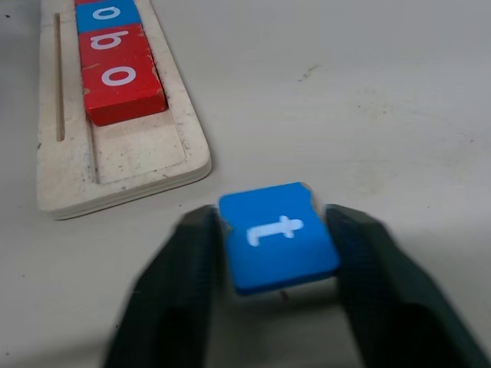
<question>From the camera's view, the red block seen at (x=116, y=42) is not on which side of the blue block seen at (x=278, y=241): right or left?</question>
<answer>right</answer>
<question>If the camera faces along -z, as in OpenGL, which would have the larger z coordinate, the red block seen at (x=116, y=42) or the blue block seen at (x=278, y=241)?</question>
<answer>the blue block</answer>
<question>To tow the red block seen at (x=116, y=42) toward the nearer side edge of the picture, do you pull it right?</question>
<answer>no</answer>
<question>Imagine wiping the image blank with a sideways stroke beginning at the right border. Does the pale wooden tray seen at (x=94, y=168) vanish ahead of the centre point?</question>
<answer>no</answer>
